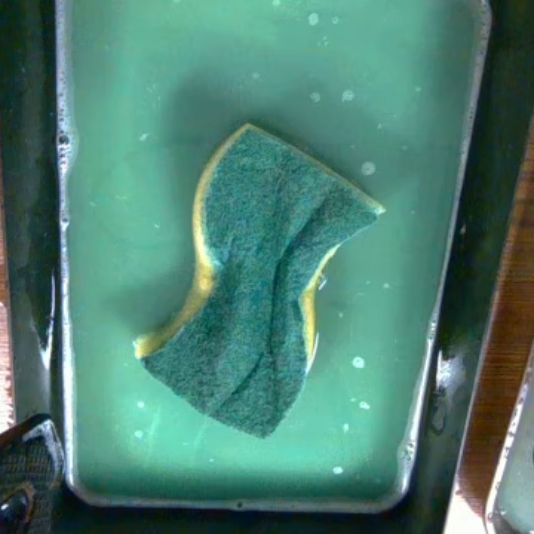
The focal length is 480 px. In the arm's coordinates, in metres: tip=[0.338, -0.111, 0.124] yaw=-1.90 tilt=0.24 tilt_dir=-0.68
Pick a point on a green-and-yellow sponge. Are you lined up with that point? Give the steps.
Green-and-yellow sponge: at (257, 282)
Going straight down, the gripper lands at: (280, 287)
Error right in the picture ≈ -0.009 m
Error up in the picture ≈ 0.002 m
Picture right, in the arm's axes = (cos(yaw), sin(yaw)) = (cos(-1.90), sin(-1.90)) = (-0.323, -0.946)
Picture up, in the arm's axes = (-sin(yaw), cos(yaw)) = (0.946, -0.323)
Move = error right × picture right + error up × picture up = -0.009 × (-0.323, -0.946) + 0.002 × (0.946, -0.323) = (0.005, 0.008) m
Goal = tip + move = (0.338, -0.111) + (0.005, 0.008) = (0.343, -0.103) m
Distance to move = √(0.005² + 0.008²) = 0.009 m
Lined up (within 0.02 m)? 0.009 < 0.02, so yes
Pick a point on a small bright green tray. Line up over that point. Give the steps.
Small bright green tray: at (109, 89)
Going straight down, the gripper lands at: (280, 287)
Error right in the picture ≈ -0.070 m
Error up in the picture ≈ 0.080 m
Picture right, in the arm's axes = (cos(yaw), sin(yaw)) = (cos(-1.90), sin(-1.90)) = (-0.323, -0.946)
Picture up, in the arm's axes = (-sin(yaw), cos(yaw)) = (0.946, -0.323)
Move = error right × picture right + error up × picture up = -0.070 × (-0.323, -0.946) + 0.080 × (0.946, -0.323) = (0.098, 0.040) m
Goal = tip + move = (0.338, -0.111) + (0.098, 0.040) = (0.436, -0.071) m
Distance to move = √(0.098² + 0.040²) = 0.106 m
Lined up to begin with (within 0.02 m)? 0.106 ≥ 0.02, so no
